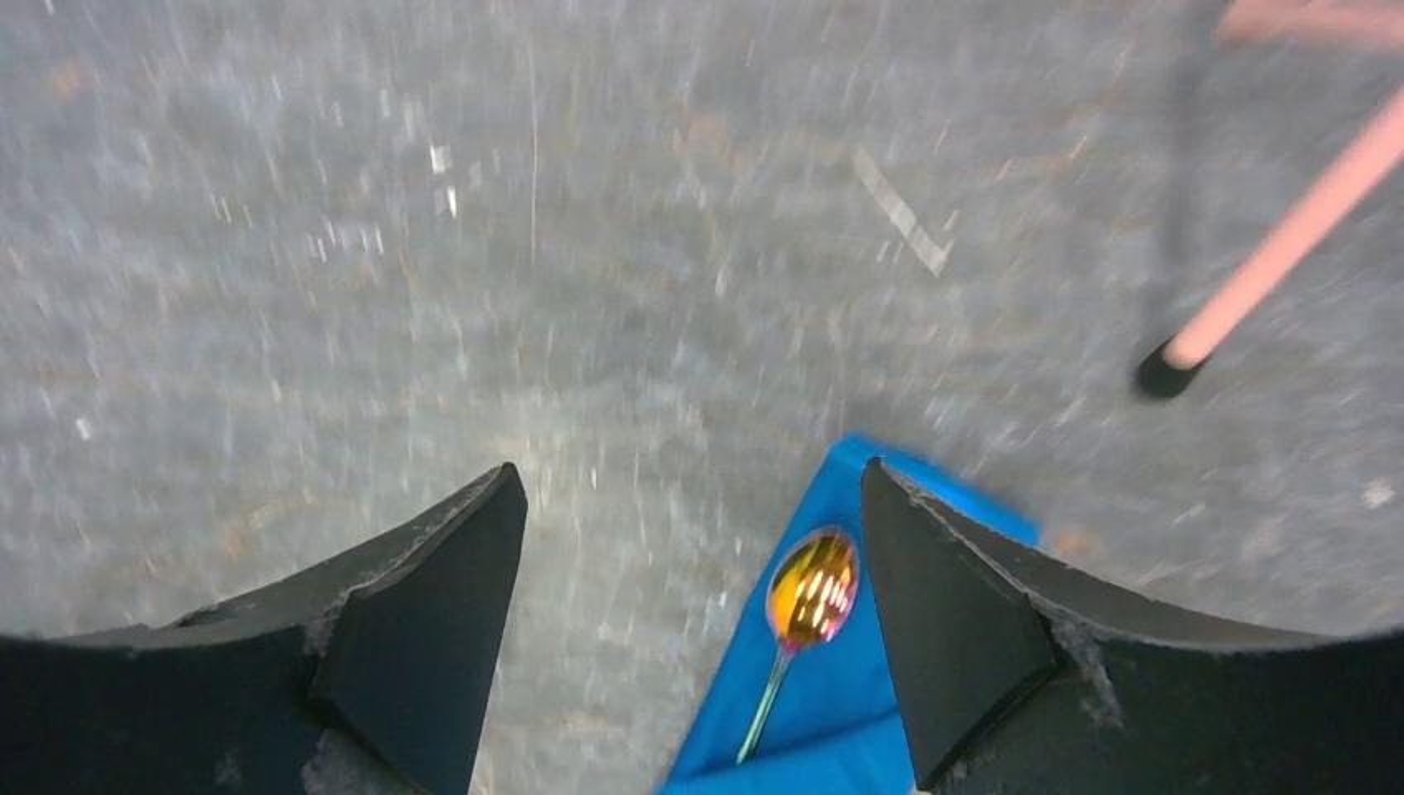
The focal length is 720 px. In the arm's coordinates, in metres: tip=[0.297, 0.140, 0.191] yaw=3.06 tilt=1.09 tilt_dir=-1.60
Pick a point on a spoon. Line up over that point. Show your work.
Spoon: at (812, 592)
Where the gripper would land: (735, 515)
Offset right in the image ≈ 0.033 m
Offset up in the image ≈ -0.032 m
Image right, in the arm's axes = (cos(yaw), sin(yaw)) = (cos(3.06), sin(3.06)) = (-0.997, 0.082)
Image up, in the arm's axes = (-sin(yaw), cos(yaw)) = (-0.082, -0.997)
Move = offset right * image right + offset up * image up = 0.033 * (-0.997, 0.082) + (-0.032) * (-0.082, -0.997) = (-0.030, 0.035) m
Goal = tip + move = (0.297, 0.140) + (-0.030, 0.035) = (0.267, 0.175) m
Distance to move = sqrt((-0.030)^2 + 0.035^2) = 0.046 m
Lined up before the move (within 0.02 m)? 0.046 >= 0.02, so no
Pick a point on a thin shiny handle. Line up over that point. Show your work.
Thin shiny handle: at (782, 655)
Where the gripper would land: (735, 515)
Offset right in the image ≈ 0.020 m
Offset up in the image ≈ -0.059 m
Image right, in the arm's axes = (cos(yaw), sin(yaw)) = (cos(3.06), sin(3.06)) = (-0.997, 0.082)
Image up, in the arm's axes = (-sin(yaw), cos(yaw)) = (-0.082, -0.997)
Move = offset right * image right + offset up * image up = 0.020 * (-0.997, 0.082) + (-0.059) * (-0.082, -0.997) = (-0.015, 0.060) m
Goal = tip + move = (0.297, 0.140) + (-0.015, 0.060) = (0.282, 0.200) m
Distance to move = sqrt((-0.015)^2 + 0.060^2) = 0.062 m
Lined up before the move (within 0.02 m)? 0.062 >= 0.02, so no
